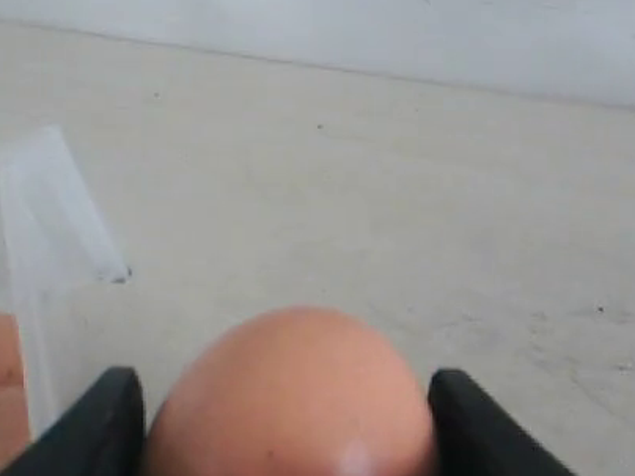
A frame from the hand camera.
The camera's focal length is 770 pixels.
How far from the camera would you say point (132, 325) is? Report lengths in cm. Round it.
31 centimeters.
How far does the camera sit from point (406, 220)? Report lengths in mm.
321 millimeters.
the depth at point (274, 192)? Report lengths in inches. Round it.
14 inches.
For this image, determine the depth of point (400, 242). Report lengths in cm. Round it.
31 centimeters.
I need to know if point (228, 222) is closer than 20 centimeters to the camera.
Nope.
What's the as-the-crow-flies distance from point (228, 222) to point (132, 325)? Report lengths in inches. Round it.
3 inches.
